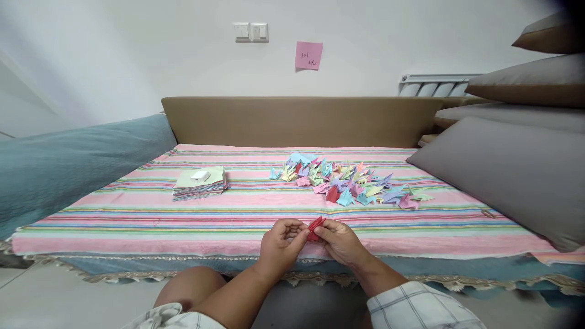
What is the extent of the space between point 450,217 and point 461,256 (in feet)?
0.399

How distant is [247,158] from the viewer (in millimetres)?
730

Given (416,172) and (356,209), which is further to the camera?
(416,172)

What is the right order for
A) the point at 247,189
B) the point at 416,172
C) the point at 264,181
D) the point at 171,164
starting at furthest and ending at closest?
the point at 171,164 > the point at 416,172 > the point at 264,181 > the point at 247,189

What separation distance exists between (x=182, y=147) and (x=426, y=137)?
1398 millimetres

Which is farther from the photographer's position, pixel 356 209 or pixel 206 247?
pixel 356 209

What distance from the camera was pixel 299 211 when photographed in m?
0.422

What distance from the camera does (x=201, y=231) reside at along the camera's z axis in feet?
1.180

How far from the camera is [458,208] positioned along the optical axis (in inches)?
16.65

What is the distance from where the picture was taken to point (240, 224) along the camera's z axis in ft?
1.228

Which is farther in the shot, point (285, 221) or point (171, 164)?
point (171, 164)

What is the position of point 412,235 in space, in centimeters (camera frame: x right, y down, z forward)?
(30.2, 22.1, 35.0)

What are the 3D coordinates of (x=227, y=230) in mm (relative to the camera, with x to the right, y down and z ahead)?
(-146, 214, 359)

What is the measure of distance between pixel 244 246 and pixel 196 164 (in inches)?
20.95

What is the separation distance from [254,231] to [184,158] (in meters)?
0.644

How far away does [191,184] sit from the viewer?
0.446 m

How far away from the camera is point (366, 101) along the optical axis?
868 millimetres

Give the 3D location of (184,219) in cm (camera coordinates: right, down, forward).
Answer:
(-27.3, 19.3, 39.0)

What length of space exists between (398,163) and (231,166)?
0.785m

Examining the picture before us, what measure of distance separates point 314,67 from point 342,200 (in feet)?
3.154

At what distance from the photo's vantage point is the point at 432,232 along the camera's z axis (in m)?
0.356

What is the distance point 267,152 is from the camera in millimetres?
807

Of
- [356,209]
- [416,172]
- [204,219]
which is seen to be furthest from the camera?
[416,172]
